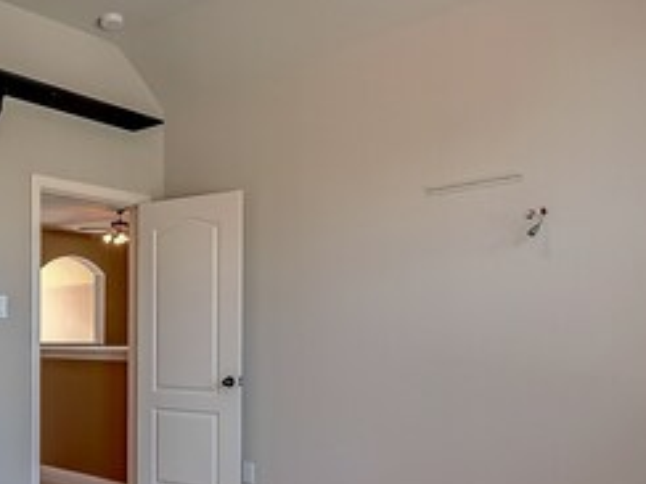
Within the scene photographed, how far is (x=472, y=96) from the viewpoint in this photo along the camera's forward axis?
3.72 meters

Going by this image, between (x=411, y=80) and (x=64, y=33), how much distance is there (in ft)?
6.51

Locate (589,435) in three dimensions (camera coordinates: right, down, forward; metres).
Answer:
(1.07, 0.82, 3.25)

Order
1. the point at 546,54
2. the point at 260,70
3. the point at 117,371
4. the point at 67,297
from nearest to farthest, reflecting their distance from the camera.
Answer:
the point at 546,54 → the point at 260,70 → the point at 117,371 → the point at 67,297

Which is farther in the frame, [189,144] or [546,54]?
[189,144]

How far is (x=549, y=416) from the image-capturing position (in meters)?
3.35

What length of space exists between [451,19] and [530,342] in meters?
1.55

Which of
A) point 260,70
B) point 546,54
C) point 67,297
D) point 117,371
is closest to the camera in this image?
point 546,54

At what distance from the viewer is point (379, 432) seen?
12.4 ft

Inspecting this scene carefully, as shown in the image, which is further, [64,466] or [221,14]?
[64,466]

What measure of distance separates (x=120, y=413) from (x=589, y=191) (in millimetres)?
3463

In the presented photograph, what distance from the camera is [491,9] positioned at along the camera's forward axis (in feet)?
12.2

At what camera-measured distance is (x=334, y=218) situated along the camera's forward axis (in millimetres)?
4067

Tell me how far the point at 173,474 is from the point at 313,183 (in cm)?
196

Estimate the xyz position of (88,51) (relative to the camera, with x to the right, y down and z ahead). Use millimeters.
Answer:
(-1431, -1138, 4389)

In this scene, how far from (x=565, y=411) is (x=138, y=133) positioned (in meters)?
3.02

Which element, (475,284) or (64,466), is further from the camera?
(64,466)

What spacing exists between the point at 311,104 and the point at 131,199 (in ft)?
4.20

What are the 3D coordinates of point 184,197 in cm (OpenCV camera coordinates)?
(-91, -28, 463)

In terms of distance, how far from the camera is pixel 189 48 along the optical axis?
173 inches

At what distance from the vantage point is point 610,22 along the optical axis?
3.42 metres

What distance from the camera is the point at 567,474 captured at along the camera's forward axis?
328 centimetres

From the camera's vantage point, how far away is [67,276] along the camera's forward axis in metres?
9.71
